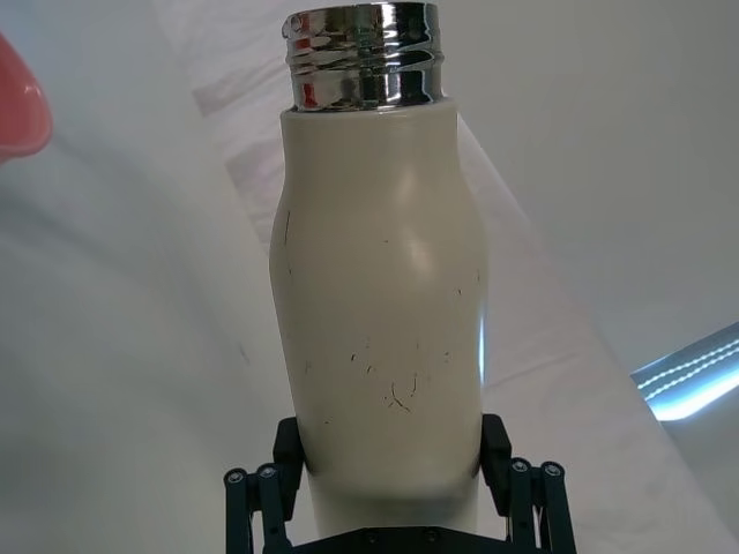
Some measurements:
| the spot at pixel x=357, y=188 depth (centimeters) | 10.9 |
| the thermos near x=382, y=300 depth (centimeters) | 11.6 |
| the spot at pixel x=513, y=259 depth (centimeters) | 55.7 |
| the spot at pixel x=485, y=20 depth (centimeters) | 68.0 |
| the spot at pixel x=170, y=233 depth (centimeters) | 36.9 |
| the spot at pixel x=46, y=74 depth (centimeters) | 32.2 |
